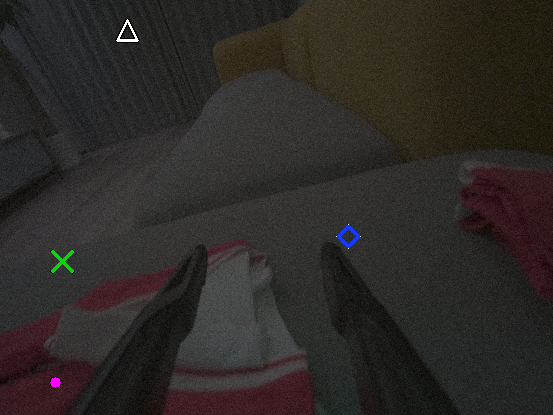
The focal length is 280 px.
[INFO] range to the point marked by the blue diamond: 25.5cm.
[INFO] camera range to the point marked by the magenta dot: 16.5cm.
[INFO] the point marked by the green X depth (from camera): 35.6cm.
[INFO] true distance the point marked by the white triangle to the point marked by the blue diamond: 375.9cm.
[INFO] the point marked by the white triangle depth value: 303.5cm.
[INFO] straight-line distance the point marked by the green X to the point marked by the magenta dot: 24.2cm.
